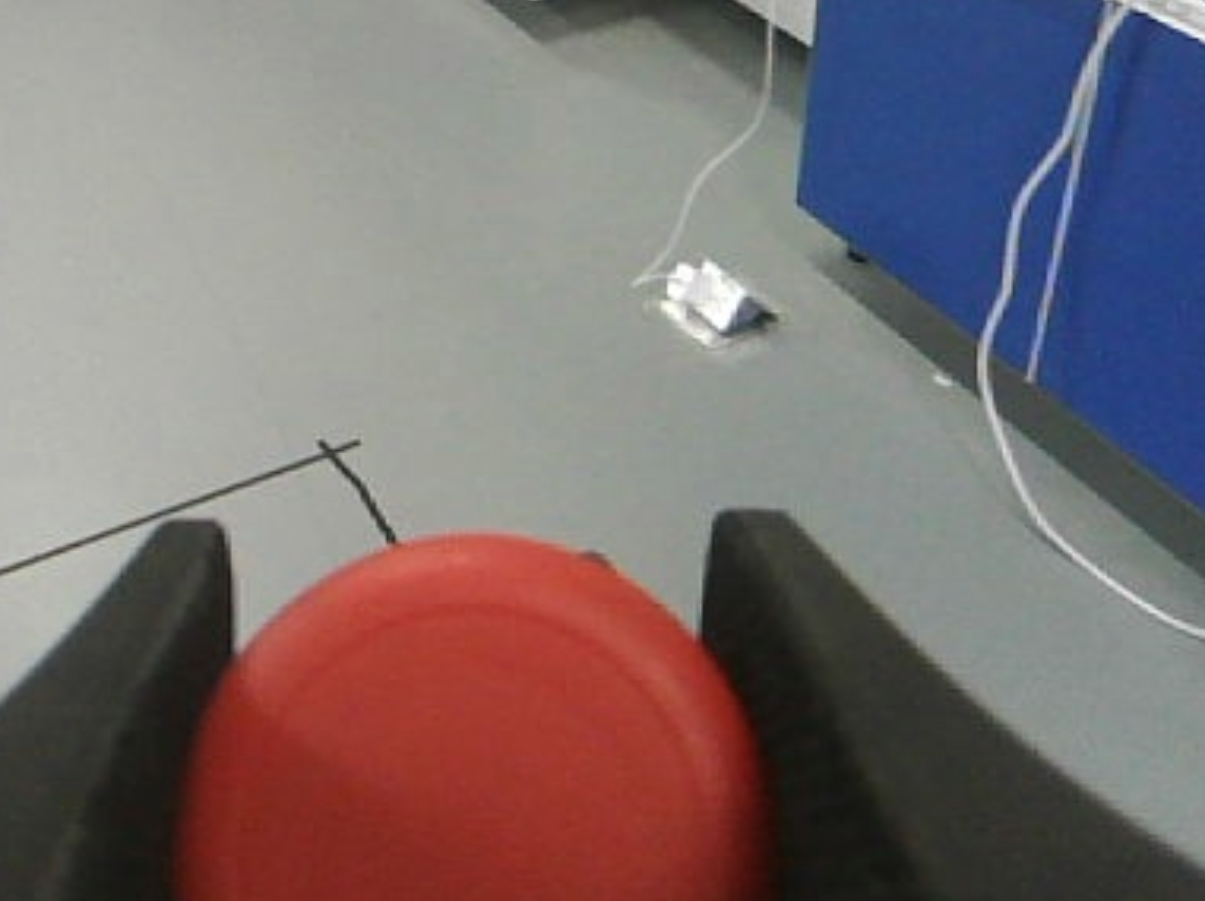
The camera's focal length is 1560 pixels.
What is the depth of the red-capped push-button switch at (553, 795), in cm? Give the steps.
Physical span ≈ 3.6 cm
Opposite edges: (188, 795), (763, 795)
Span in the image = 763 − 188 = 575 px
Distance = focal length × physical span ÷ span in the image = 1560 × 3.6 ÷ 575 = 9.8 cm
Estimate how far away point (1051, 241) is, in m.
1.49
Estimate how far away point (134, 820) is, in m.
0.08
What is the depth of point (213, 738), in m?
0.10
